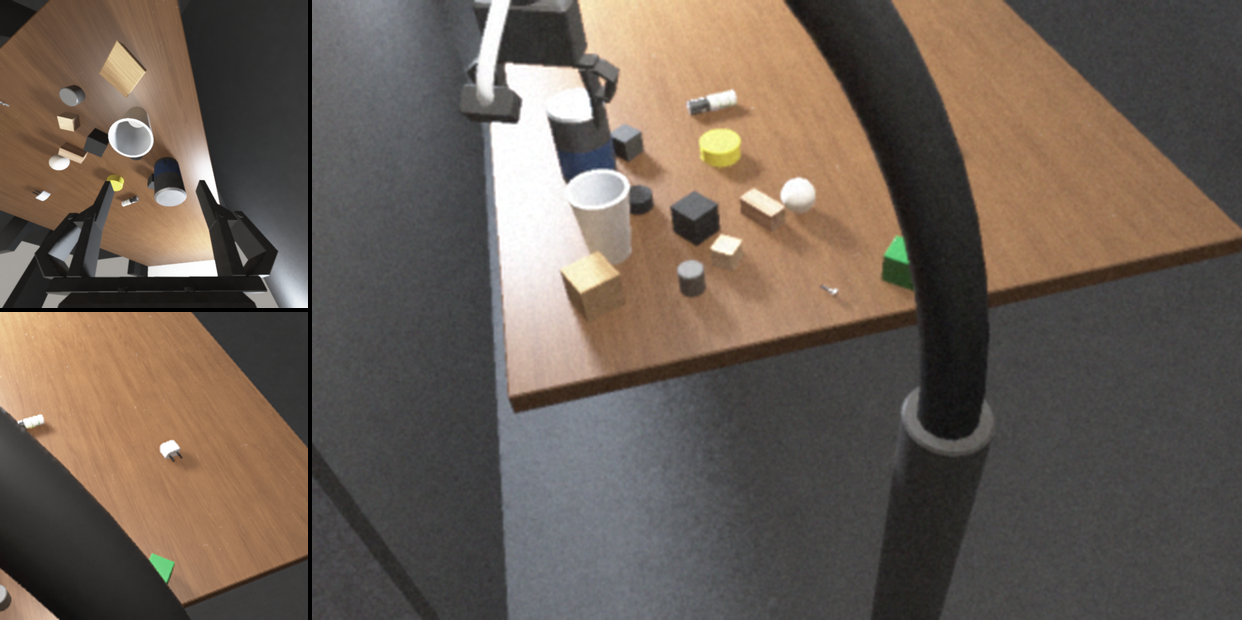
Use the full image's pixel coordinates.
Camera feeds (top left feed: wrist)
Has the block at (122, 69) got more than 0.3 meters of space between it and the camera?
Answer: no
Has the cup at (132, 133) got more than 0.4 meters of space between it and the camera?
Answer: no
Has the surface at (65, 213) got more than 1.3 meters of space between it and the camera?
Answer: no
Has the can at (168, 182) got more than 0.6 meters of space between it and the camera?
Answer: no
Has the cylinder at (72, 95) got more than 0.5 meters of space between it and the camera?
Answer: no
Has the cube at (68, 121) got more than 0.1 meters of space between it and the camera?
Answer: yes
